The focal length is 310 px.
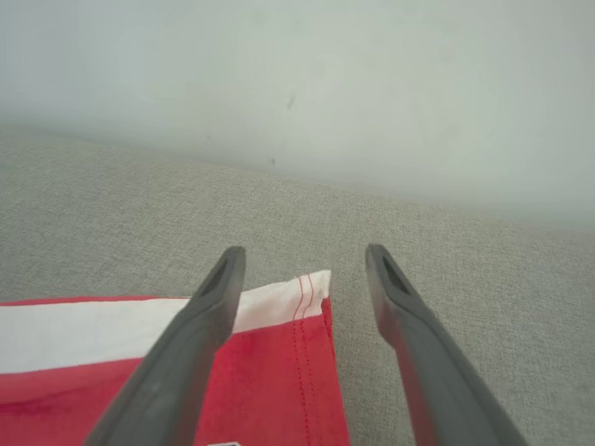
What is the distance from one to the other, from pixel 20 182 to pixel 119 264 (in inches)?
5.75

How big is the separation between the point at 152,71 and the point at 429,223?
366 mm

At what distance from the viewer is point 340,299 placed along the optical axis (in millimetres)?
178

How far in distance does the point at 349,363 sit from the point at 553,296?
145 mm

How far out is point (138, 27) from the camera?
353mm

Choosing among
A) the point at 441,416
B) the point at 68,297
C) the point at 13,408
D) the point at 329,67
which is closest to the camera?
the point at 441,416

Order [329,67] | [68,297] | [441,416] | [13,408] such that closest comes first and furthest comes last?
[441,416], [13,408], [68,297], [329,67]

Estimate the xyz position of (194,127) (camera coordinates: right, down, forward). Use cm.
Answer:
(-13.7, -12.7, 42.7)

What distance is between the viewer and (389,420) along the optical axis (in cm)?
13.2

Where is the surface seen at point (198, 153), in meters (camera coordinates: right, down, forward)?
(-0.142, -0.100, 0.456)

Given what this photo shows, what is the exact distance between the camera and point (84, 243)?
21.2cm

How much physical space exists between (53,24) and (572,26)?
0.541m

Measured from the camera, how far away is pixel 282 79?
34.9cm

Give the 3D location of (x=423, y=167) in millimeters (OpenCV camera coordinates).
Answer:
(157, -69, 372)

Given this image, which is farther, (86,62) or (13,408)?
(86,62)

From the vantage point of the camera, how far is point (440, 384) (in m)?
0.058

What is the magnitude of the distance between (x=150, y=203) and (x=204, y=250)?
7.3cm

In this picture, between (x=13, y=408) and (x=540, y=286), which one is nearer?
(x=13, y=408)

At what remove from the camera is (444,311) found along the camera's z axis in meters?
0.172

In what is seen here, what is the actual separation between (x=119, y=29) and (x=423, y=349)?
0.446 meters

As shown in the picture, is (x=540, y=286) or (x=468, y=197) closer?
(x=540, y=286)

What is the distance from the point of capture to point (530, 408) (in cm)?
13.3

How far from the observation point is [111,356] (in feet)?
0.478
